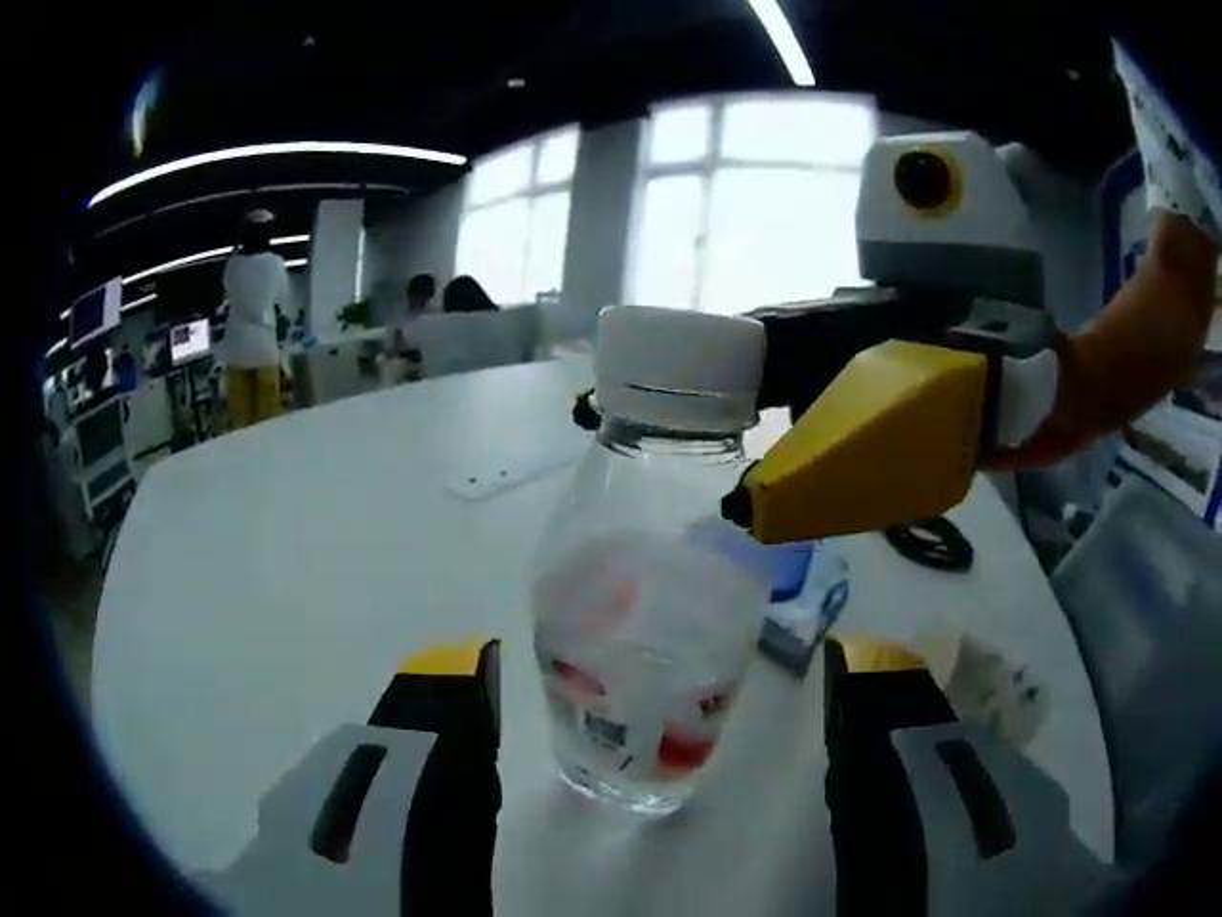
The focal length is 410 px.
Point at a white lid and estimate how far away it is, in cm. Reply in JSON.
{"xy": [673, 371], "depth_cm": 6.5}
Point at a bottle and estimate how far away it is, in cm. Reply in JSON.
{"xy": [652, 591], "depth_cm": 7.1}
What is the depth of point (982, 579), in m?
0.283
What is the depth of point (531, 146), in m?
2.810
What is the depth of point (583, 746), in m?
0.090
